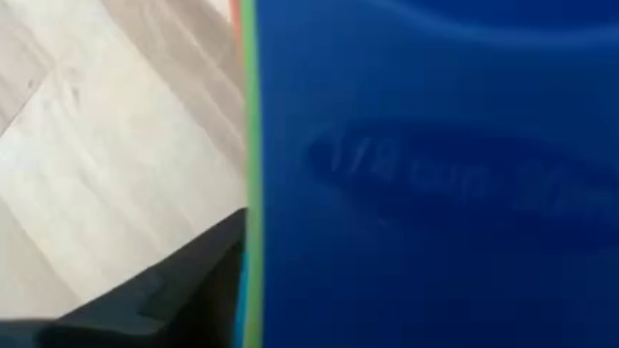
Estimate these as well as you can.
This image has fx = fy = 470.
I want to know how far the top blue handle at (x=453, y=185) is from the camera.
roughly 4.9 cm
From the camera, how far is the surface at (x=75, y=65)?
roughly 13.5 cm
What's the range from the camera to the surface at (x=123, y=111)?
roughly 13.3 cm
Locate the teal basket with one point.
I don't see a teal basket.
